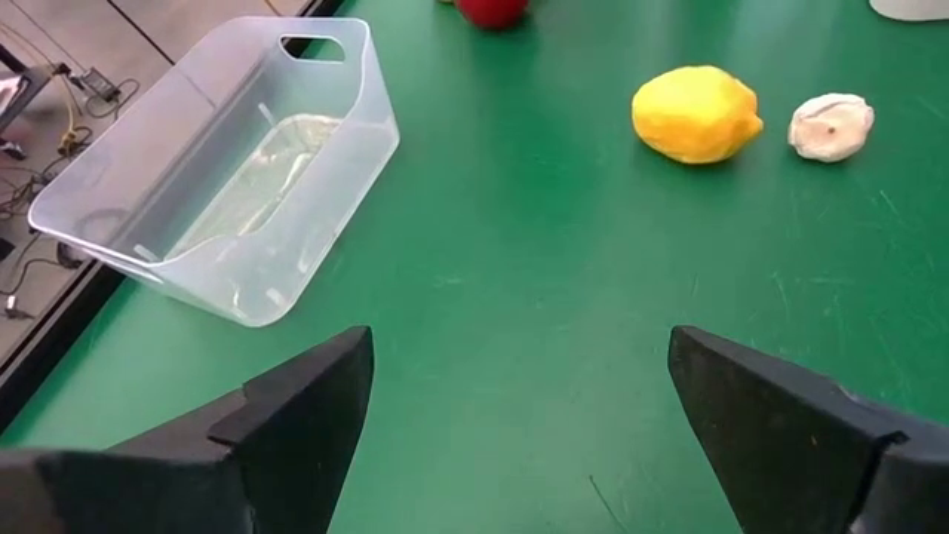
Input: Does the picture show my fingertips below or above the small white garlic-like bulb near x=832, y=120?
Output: Below
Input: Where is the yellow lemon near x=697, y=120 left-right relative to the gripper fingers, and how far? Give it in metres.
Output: Right 0.106 m
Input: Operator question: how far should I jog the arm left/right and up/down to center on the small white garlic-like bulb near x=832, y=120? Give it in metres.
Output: Right 0.176 m / up 0.045 m
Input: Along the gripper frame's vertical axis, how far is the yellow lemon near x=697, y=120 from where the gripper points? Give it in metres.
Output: Up 0.044 m
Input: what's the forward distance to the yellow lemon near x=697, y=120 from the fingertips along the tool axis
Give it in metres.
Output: Approximately 0.171 m
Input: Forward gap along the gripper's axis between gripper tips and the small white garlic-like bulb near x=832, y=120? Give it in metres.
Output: Approximately 0.166 m
